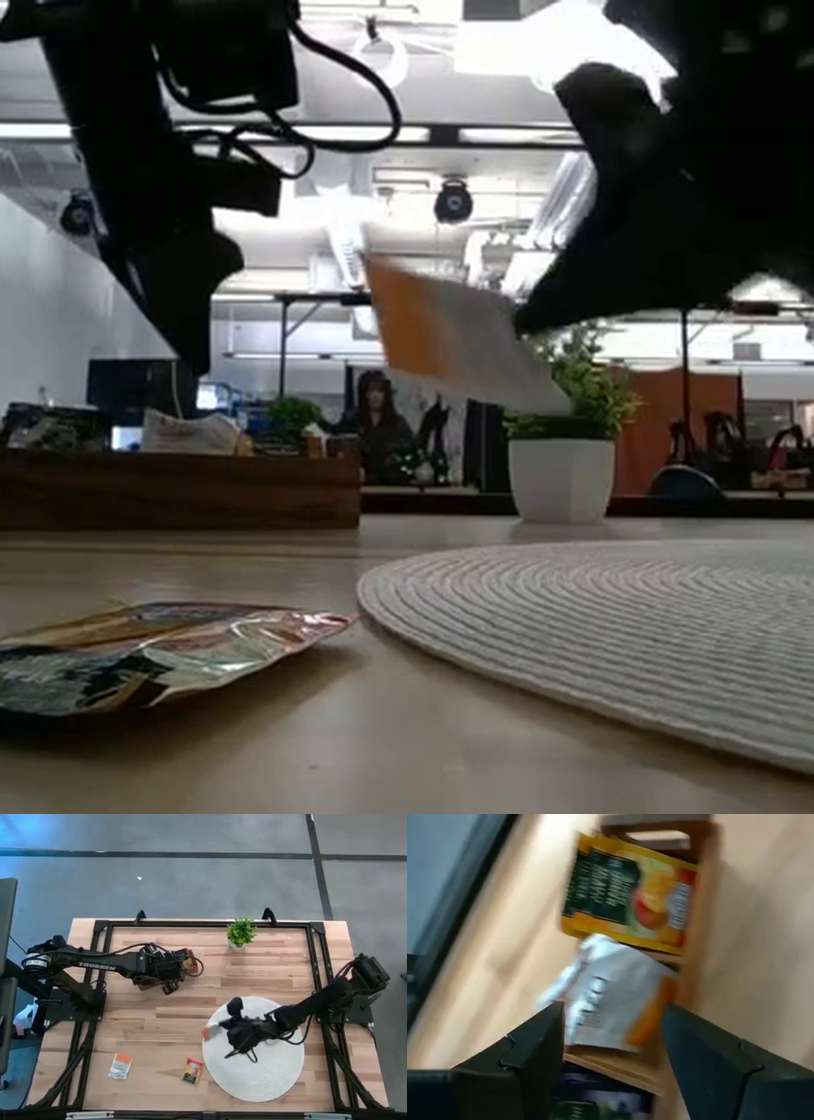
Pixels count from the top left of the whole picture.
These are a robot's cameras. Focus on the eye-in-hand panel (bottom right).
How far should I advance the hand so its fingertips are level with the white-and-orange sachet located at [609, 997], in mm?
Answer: 61 mm.
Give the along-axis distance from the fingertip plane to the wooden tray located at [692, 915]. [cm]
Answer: 6.4 cm.
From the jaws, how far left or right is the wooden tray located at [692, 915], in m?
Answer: Right by 0.048 m.
